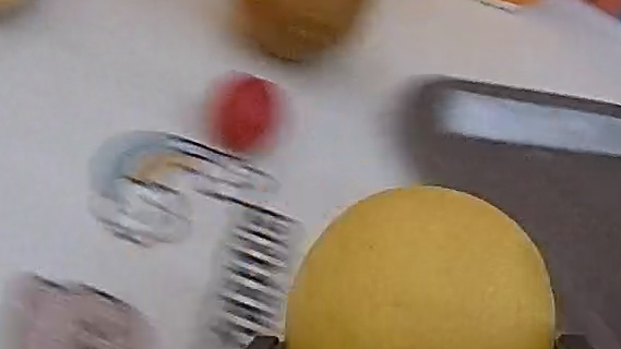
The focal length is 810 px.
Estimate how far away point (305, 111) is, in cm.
28.1
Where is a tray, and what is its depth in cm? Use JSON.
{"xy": [607, 183], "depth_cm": 34.0}
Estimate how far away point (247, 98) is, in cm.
23.8
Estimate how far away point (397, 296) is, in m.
0.138
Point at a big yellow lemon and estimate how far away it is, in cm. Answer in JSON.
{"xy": [419, 326], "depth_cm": 13.5}
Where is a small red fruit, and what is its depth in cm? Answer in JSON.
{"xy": [249, 105], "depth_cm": 23.8}
